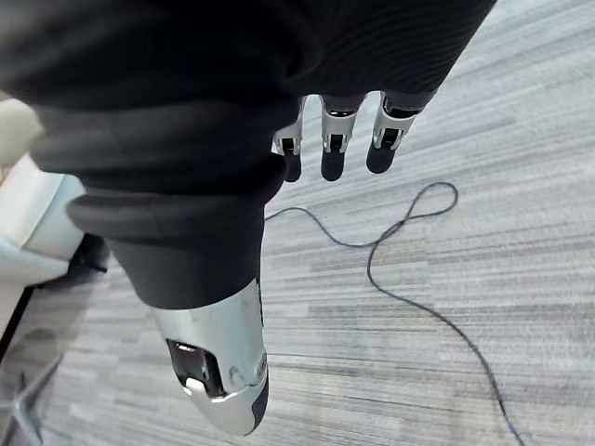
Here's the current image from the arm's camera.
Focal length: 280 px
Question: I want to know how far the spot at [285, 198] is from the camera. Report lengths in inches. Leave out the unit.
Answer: 35.2

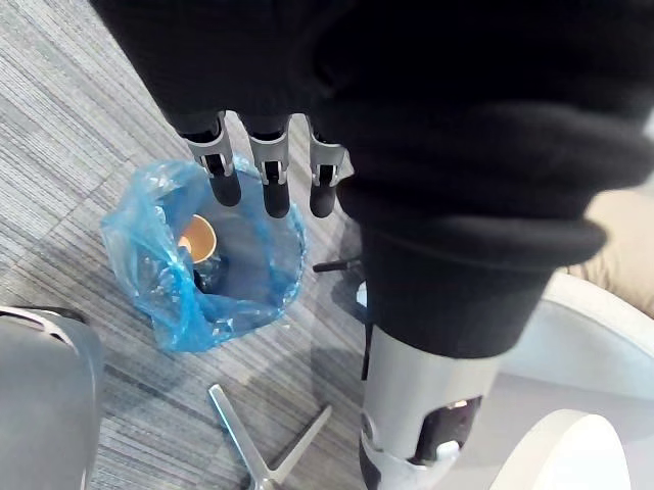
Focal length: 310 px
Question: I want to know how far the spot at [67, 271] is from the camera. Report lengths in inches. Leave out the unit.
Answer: 20.3

